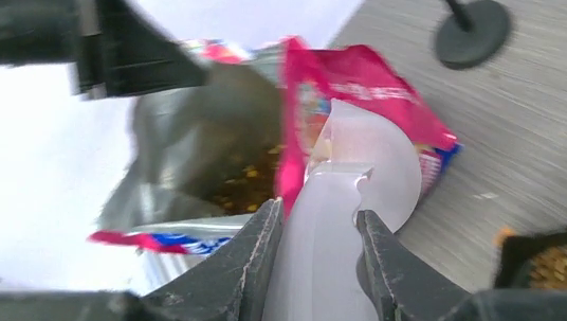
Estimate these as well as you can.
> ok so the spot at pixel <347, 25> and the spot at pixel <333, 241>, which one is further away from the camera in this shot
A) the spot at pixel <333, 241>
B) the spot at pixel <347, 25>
B
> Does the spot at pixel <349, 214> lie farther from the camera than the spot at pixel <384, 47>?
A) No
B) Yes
A
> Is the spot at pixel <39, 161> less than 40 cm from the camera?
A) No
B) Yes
A
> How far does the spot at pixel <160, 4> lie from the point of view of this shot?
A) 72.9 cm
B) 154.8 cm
A
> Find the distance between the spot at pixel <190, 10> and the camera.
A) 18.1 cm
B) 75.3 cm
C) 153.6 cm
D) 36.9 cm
B
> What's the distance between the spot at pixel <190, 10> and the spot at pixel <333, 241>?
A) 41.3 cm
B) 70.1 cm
B
